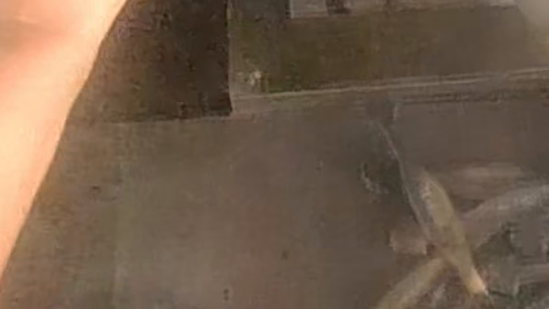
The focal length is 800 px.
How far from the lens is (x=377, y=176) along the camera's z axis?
0.45 metres

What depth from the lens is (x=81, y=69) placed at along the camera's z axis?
0.30 meters

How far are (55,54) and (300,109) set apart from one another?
0.644ft

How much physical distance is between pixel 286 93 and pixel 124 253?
12.7 cm

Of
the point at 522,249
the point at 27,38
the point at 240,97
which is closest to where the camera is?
the point at 27,38

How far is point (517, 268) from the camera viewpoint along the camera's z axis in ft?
1.39

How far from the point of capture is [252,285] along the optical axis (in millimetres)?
441

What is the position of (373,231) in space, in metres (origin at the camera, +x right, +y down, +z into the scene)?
(0.055, 0.042, 0.441)

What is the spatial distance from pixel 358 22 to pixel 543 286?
0.18 meters

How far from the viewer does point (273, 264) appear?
0.44 m

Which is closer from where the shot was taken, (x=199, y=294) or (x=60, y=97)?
(x=60, y=97)

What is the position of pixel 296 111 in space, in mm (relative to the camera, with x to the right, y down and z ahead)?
(13, -25, 464)

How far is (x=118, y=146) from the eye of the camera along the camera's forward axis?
0.47 meters

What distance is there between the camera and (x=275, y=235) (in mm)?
450

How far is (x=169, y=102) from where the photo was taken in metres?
0.47

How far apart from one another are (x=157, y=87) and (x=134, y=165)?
0.05 meters

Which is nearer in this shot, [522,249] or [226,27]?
[522,249]

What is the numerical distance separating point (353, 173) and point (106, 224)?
14.0cm

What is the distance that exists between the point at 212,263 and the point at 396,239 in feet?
0.33

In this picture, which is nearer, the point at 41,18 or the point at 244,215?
the point at 41,18

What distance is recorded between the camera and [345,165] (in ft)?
1.48

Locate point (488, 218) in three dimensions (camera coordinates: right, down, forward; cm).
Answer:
(11.8, 3.5, 43.5)

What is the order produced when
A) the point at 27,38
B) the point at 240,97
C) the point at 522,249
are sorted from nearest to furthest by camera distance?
1. the point at 27,38
2. the point at 522,249
3. the point at 240,97
